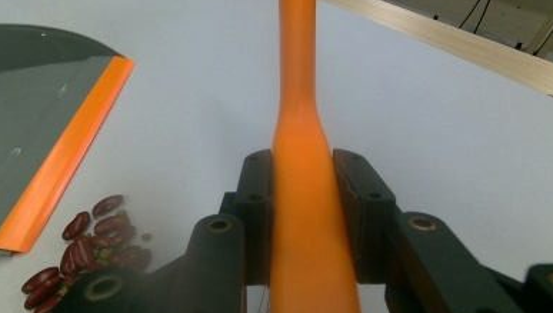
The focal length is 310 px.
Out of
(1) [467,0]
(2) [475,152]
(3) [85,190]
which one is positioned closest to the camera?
(3) [85,190]

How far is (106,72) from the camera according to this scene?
0.253 m

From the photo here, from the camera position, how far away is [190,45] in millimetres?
289

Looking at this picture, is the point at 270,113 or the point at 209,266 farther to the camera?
the point at 270,113

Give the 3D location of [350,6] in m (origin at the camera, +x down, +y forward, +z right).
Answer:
(-0.190, 0.392, 0.094)

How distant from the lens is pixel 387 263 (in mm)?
74

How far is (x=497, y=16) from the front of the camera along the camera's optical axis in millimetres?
1119

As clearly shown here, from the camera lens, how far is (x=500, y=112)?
231 mm

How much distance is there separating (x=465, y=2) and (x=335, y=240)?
1420mm

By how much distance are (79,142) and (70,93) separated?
0.058m

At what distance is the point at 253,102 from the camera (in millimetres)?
235

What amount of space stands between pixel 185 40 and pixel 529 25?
1.296 m

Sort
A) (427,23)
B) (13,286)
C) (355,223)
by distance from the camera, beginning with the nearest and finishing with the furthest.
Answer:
(355,223) < (13,286) < (427,23)

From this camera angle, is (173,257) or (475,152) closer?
(173,257)

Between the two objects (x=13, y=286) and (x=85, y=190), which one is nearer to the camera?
(x=13, y=286)

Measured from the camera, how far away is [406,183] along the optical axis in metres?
0.186

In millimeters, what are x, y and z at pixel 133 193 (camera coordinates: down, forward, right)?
(21, 179, -83)

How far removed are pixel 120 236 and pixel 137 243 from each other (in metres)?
0.010

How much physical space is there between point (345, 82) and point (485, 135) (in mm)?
107

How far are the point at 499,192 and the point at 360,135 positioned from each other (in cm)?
8.8

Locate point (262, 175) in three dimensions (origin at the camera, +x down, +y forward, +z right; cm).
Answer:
(0.5, 9.1, -0.4)

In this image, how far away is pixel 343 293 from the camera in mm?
69

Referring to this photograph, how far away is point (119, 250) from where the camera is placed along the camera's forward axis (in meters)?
0.154
